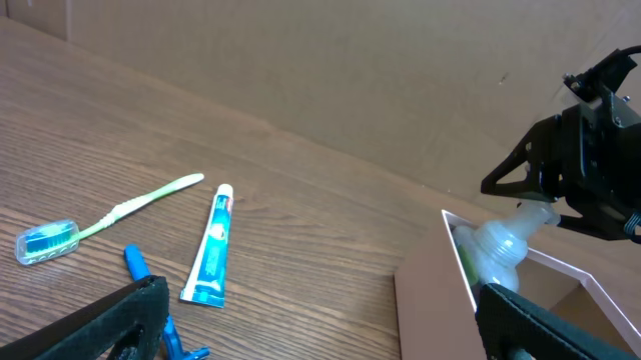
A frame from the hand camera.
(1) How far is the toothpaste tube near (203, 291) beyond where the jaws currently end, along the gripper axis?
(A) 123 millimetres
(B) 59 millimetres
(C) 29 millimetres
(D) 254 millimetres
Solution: (A)
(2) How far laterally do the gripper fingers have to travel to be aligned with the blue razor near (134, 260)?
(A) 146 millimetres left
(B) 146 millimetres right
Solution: (A)
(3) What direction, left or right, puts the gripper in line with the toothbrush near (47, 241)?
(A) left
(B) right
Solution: (A)
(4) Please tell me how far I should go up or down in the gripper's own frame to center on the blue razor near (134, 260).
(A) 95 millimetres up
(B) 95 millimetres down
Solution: (B)
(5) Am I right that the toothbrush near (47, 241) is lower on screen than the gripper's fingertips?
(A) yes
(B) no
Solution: (B)
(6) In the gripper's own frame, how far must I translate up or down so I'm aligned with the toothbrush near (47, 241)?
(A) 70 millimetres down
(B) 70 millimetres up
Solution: (A)
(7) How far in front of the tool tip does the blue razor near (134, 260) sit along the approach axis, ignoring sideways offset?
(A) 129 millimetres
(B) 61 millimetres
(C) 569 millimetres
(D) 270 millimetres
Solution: (A)
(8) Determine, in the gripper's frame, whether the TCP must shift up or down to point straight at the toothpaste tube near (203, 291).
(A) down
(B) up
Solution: (A)
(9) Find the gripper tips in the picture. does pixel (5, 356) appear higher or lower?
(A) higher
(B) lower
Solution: (B)
